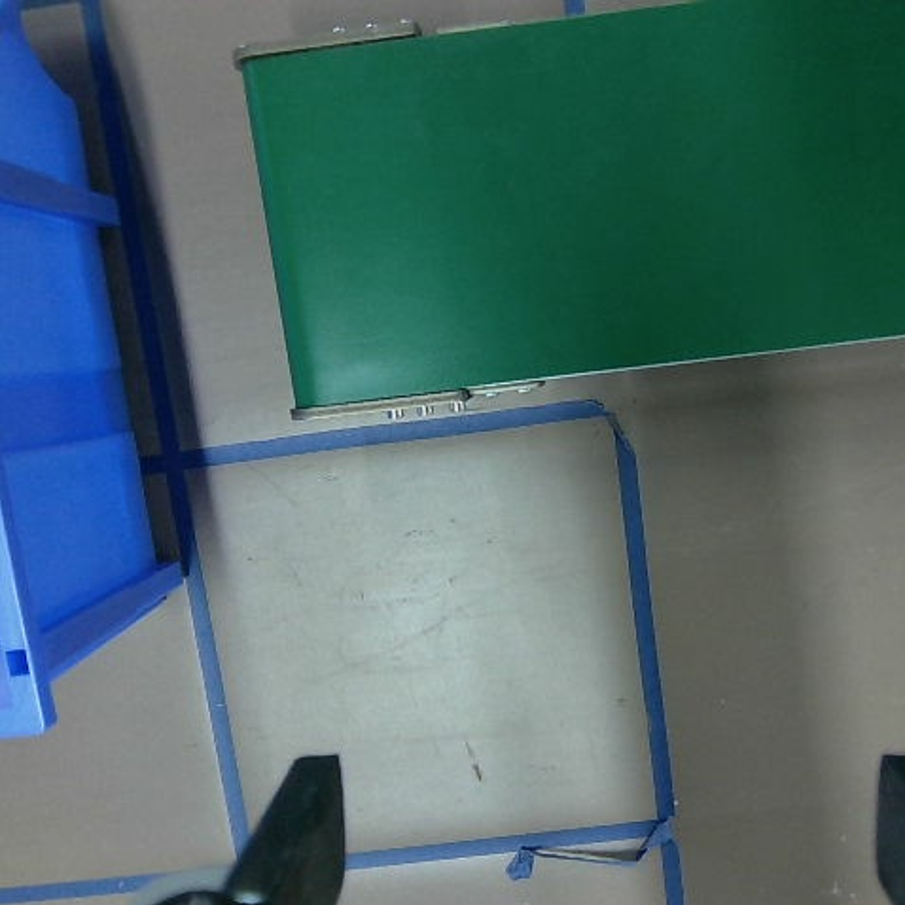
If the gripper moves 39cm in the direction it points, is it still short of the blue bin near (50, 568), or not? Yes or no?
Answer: no
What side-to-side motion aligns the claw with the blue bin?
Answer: 22.5cm to the left
